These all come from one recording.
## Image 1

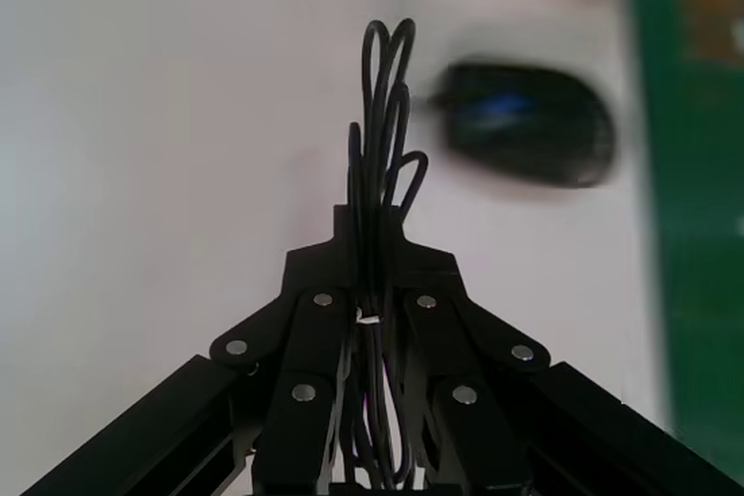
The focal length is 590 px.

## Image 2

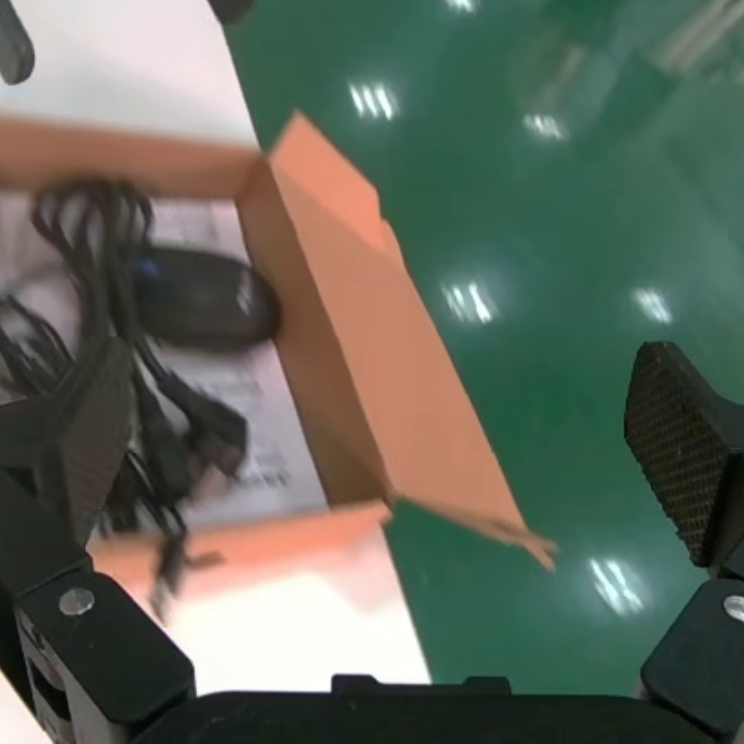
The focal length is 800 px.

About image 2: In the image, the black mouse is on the left.
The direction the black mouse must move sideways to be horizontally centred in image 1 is left.
